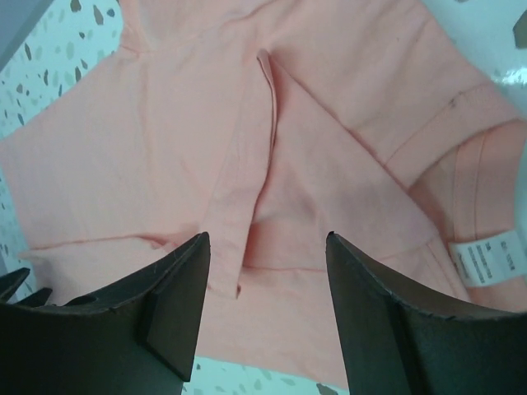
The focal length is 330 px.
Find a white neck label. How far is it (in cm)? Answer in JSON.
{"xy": [490, 257], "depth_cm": 17.4}
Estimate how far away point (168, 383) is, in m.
0.09
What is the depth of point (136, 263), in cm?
37.1
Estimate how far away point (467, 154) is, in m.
0.17
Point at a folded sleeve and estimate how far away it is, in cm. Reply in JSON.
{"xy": [272, 164], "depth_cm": 23.9}
